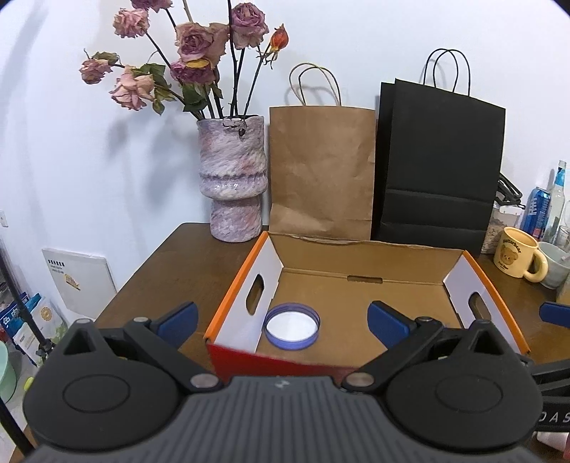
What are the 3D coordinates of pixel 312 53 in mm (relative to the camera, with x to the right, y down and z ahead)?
(59, -371, 441)

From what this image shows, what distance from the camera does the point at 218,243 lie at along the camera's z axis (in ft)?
1.705

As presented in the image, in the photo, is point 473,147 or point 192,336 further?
point 473,147

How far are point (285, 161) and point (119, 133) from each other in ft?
1.450

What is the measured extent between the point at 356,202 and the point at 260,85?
0.310 metres

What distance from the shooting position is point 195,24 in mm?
261

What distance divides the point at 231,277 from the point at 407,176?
35.1 cm

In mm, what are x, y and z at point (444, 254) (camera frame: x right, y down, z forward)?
(254, 27, 367)

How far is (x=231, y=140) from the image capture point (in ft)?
1.383

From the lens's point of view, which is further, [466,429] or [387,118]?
[387,118]

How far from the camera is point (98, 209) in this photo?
2.157ft

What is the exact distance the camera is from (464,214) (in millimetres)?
438

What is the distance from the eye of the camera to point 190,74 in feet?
1.028

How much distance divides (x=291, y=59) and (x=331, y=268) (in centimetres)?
41.6

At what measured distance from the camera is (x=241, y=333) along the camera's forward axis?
26.6 centimetres

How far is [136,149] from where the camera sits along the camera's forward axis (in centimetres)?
56.8

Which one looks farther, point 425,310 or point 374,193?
point 374,193

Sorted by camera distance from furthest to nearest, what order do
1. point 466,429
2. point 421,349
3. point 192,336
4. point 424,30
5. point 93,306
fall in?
1. point 93,306
2. point 424,30
3. point 192,336
4. point 421,349
5. point 466,429

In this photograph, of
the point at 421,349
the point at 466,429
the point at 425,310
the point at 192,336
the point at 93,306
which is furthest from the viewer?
the point at 93,306

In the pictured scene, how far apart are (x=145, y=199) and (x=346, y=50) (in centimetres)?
59.6

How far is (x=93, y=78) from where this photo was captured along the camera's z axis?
0.340 m

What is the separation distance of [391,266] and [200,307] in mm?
294

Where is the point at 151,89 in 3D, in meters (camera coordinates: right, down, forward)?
(-0.209, -0.234, 0.336)
